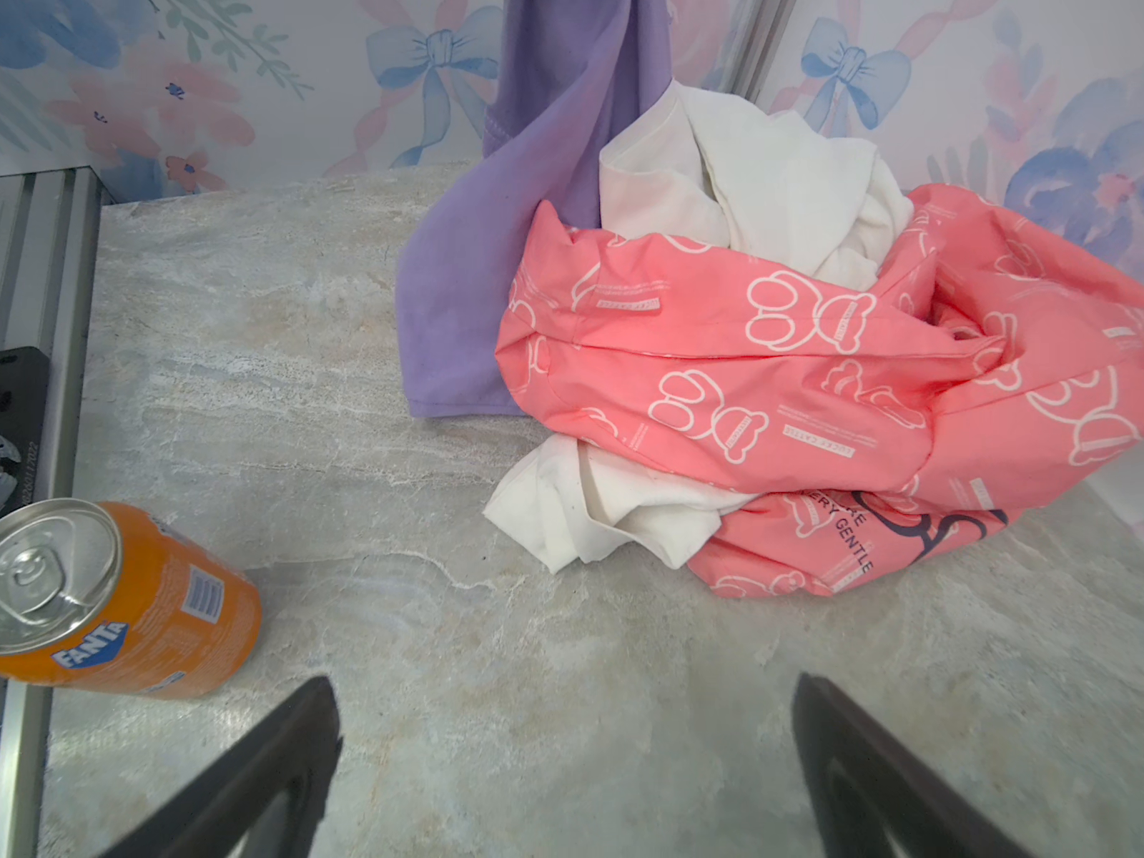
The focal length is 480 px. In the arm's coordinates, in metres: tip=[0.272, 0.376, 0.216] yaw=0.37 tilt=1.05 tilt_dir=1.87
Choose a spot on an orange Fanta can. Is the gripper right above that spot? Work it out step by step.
Orange Fanta can: pixel (86, 600)
Where the gripper would land: (516, 739)
Gap right in the picture ~ -0.159 m
Gap up in the picture ~ 0.036 m
Picture right, in the arm's axes = (cos(yaw), sin(yaw)) = (cos(0.37), sin(0.37)) = (0.932, 0.362)
Picture up, in the arm's axes = (-sin(yaw), cos(yaw)) = (-0.362, 0.932)
Move = gap right * picture right + gap up * picture up = -0.159 * (0.932, 0.362) + 0.036 * (-0.362, 0.932) = (-0.161, -0.024) m
Target = tip + move = (0.272, 0.376) + (-0.161, -0.024) = (0.111, 0.352) m
Length of the move = sqrt((-0.161)**2 + (-0.024)**2) = 0.163 m
Lined up (within 0.02 m)? 0.163 >= 0.02, so no
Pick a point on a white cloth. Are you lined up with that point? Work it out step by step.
White cloth: pixel (721, 174)
Where the gripper would land: (516, 739)
Gap right in the picture ~ 0.103 m
Gap up in the picture ~ 0.273 m
Picture right, in the arm's axes = (cos(yaw), sin(yaw)) = (cos(0.37), sin(0.37)) = (0.932, 0.362)
Picture up, in the arm's axes = (-sin(yaw), cos(yaw)) = (-0.362, 0.932)
Move = gap right * picture right + gap up * picture up = 0.103 * (0.932, 0.362) + 0.273 * (-0.362, 0.932) = (-0.003, 0.292) m
Target = tip + move = (0.272, 0.376) + (-0.003, 0.292) = (0.269, 0.668) m
Length of the move = sqrt((-0.003)**2 + 0.292**2) = 0.292 m
Lined up (within 0.02 m)? 0.292 >= 0.02, so no
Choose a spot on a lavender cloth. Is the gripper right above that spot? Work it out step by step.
Lavender cloth: pixel (540, 159)
Where the gripper would land: (516, 739)
Gap right in the picture ~ -0.009 m (measured parallel to the ground, though from here the point appears right of the landing spot)
Gap up in the picture ~ 0.226 m
Picture right, in the arm's axes = (cos(yaw), sin(yaw)) = (cos(0.37), sin(0.37)) = (0.932, 0.362)
Picture up, in the arm's axes = (-sin(yaw), cos(yaw)) = (-0.362, 0.932)
Move = gap right * picture right + gap up * picture up = -0.009 * (0.932, 0.362) + 0.226 * (-0.362, 0.932) = (-0.090, 0.207) m
Target = tip + move = (0.272, 0.376) + (-0.090, 0.207) = (0.182, 0.583) m
Length of the move = sqrt((-0.090)**2 + 0.207**2) = 0.226 m
Lined up (within 0.02 m)? 0.226 >= 0.02, so no
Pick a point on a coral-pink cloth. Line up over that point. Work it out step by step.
Coral-pink cloth: pixel (921, 403)
Where the gripper would land: (516, 739)
Gap right in the picture ~ 0.205 m
Gap up in the picture ~ 0.142 m
Picture right, in the arm's axes = (cos(yaw), sin(yaw)) = (cos(0.37), sin(0.37)) = (0.932, 0.362)
Picture up, in the arm's axes = (-sin(yaw), cos(yaw)) = (-0.362, 0.932)
Move = gap right * picture right + gap up * picture up = 0.205 * (0.932, 0.362) + 0.142 * (-0.362, 0.932) = (0.140, 0.207) m
Target = tip + move = (0.272, 0.376) + (0.140, 0.207) = (0.412, 0.583) m
Length of the move = sqrt(0.140**2 + 0.207**2) = 0.250 m
Lined up already (within 0.02 m)? 0.250 >= 0.02, so no
